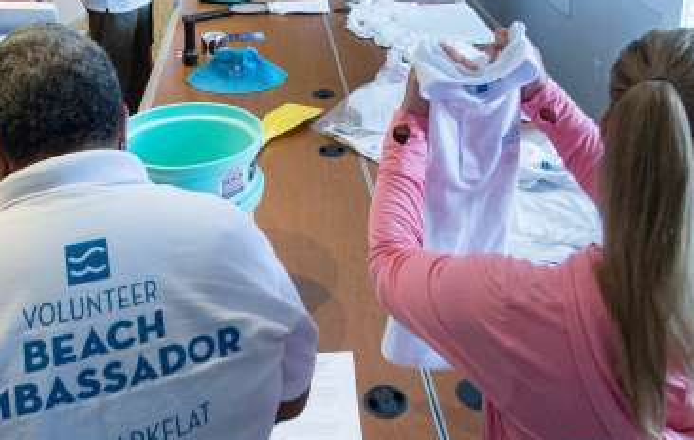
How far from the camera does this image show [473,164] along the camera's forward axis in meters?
1.46

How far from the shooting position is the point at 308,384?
3.70 ft

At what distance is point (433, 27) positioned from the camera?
137 inches

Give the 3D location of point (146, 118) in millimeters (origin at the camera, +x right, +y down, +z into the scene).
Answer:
(-422, -213, 1886)

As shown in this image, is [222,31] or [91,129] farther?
[222,31]

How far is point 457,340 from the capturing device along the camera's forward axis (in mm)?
1002

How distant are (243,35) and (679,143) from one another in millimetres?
2749

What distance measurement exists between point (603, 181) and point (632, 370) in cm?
19

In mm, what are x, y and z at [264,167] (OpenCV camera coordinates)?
(-216, -135, 2343)

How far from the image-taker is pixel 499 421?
1127 mm

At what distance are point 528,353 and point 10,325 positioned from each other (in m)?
0.52

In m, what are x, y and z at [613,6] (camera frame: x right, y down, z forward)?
(1.15, -0.92, 4.01)

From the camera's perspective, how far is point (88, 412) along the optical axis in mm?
869

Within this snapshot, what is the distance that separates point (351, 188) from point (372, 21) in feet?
4.85

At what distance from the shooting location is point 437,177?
4.74 feet

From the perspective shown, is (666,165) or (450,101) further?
(450,101)

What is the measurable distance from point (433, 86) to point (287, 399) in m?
0.51

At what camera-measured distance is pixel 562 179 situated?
2255 mm

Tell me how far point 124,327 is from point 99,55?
1.04ft

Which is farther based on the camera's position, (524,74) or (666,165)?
(524,74)

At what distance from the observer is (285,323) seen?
1.00 metres

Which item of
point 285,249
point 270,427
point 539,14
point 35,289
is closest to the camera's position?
point 35,289

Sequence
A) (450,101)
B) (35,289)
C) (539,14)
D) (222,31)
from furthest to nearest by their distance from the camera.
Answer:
(539,14) > (222,31) > (450,101) > (35,289)
